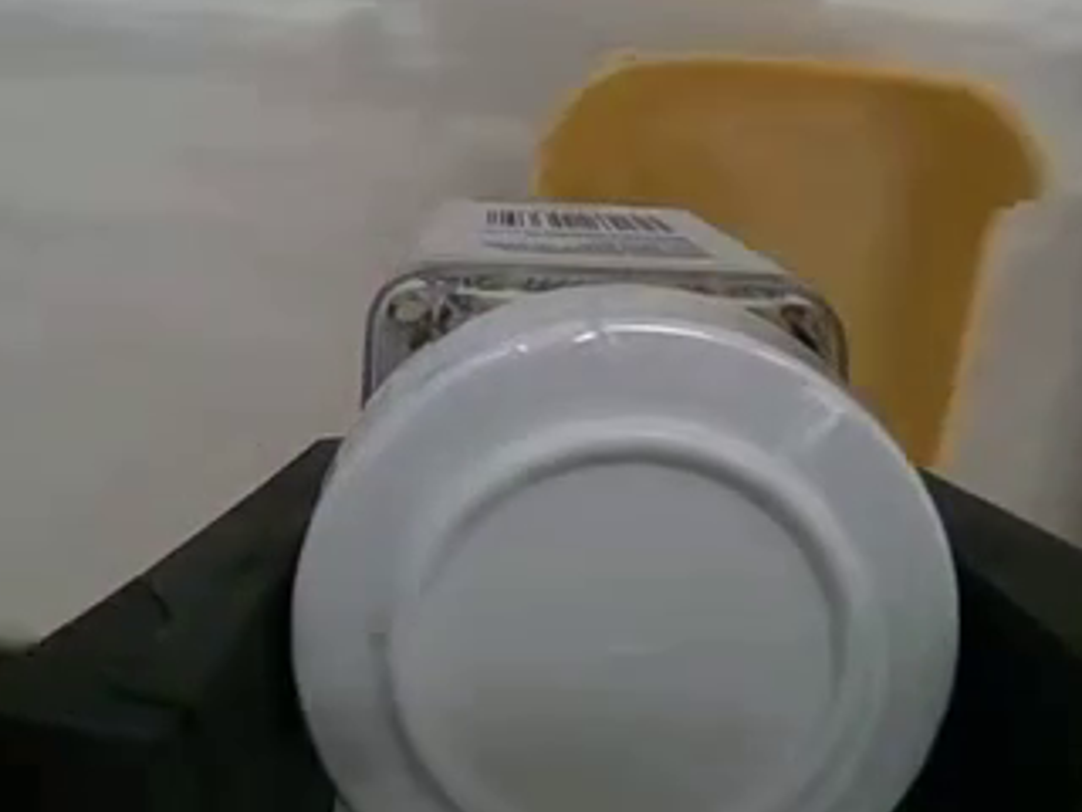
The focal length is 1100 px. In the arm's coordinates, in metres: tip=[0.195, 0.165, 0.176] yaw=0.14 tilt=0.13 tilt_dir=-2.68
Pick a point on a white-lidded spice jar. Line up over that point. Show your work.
White-lidded spice jar: at (627, 580)
Spot straight below the gripper: (601, 480)
Gap right in the image ≈ 0.002 m
Gap up in the image ≈ 0.015 m (measured in the arm's xy plane; from this camera angle, the point appears below the landing spot)
Image right, in the arm's axes = (cos(yaw), sin(yaw)) = (cos(0.14), sin(0.14)) = (0.990, 0.140)
Image up, in the arm's axes = (-sin(yaw), cos(yaw)) = (-0.140, 0.990)
Move = gap right × image right + gap up × image up = 0.002 × (0.990, 0.140) + 0.015 × (-0.140, 0.990) = (0.000, 0.015) m
Target = tip + move = (0.195, 0.165) + (0.000, 0.015) = (0.195, 0.180) m
Length of the move = √(0.000² + 0.015²) = 0.015 m
Lined up to begin with (within 0.02 m)? 0.015 < 0.02, so yes
